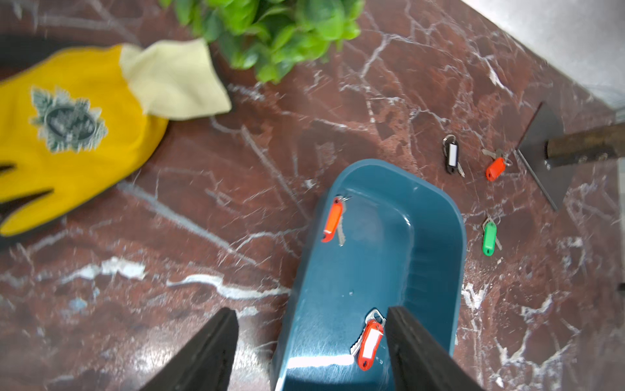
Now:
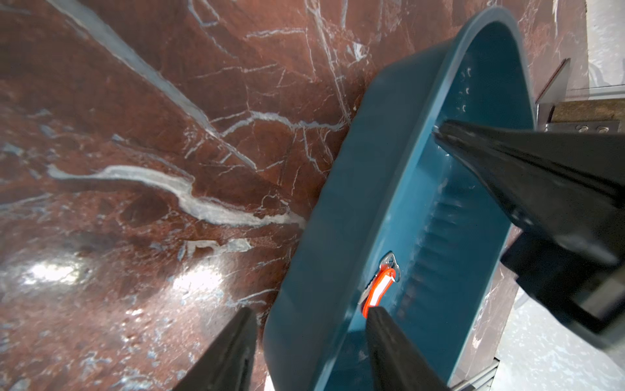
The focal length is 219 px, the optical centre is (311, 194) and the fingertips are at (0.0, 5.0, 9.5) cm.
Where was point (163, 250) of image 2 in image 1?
[209, 316]
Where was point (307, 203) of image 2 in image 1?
[291, 278]
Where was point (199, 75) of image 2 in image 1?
[223, 225]
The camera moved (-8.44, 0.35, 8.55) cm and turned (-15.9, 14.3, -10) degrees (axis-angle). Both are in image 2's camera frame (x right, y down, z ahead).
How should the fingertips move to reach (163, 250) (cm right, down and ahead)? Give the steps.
Match in image 1: (209, 316)
Lens distortion: small
Without the rotation = (209, 316) rotated by (15.9, -14.3, 10) degrees = (131, 234)
Disparity in x = 131 - 163 = -32 px
Pixels from centre = 131 - 311 = -180 px
Depth = (focal length * move right - pixels from centre * move ahead) / disparity = (219 * (-8.44) - (-180) * 8.55) / (-32) = (-1848.36 - (-1539)) / (-32) = -309.36 / (-32) = 9.7 cm
Right of the camera ~ -6.6 cm
Down from the camera ~ 2.3 cm
Offset = (right, down, depth) - fingertips = (-6.6, 2.3, 9.7) - (0.0, 5.0, 9.5) = (-6.6, -2.7, 0.2) cm
Between the fingers? no
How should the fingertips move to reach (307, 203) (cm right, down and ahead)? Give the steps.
Match in image 1: (291, 278)
Lens distortion: small
Without the rotation = (291, 278) rotated by (15.9, -14.3, 10) degrees = (227, 207)
Disparity in x = 227 - 307 = -80 px
Pixels from centre = 227 - 311 = -84 px
Depth = (focal length * move right - pixels from centre * move ahead) / disparity = (219 * (-8.44) - (-84) * 8.55) / (-80) = (-1848.36 - (-718.2)) / (-80) = -1130.16 / (-80) = 14.1 cm
Right of the camera = (x - centre x) * depth / focal length = (307 - 311) * 14.1 / 219 = -0.3 cm
Down from the camera = (y - centre y) * depth / focal length = (203 - 194) * 14.1 / 219 = 0.6 cm
Offset = (right, down, depth) - fingertips = (-0.3, 0.6, 14.1) - (0.0, 5.0, 9.5) = (-0.3, -4.4, 4.6) cm
Between the fingers? no
